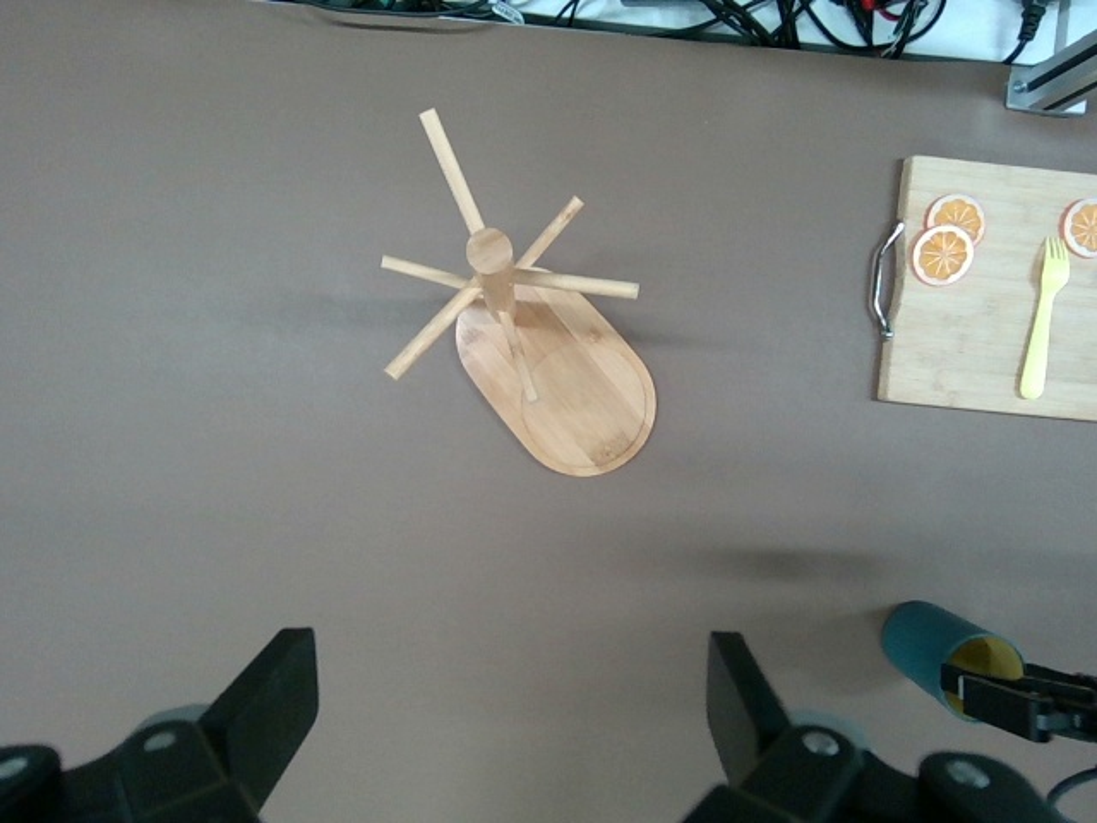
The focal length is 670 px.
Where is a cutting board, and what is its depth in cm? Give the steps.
Location: (953, 355)
Endpoints: (986, 410), (1013, 168)
Apparent size = sqrt((1013 - 986)^2 + (410 - 168)^2) = 244 px
True size: about 23.6 cm
Depth = focal length * true size / apparent size = 670 * 23.6 / 244 = 64.8 cm
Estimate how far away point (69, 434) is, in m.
0.621
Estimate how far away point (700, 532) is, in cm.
65.8
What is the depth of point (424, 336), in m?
0.383
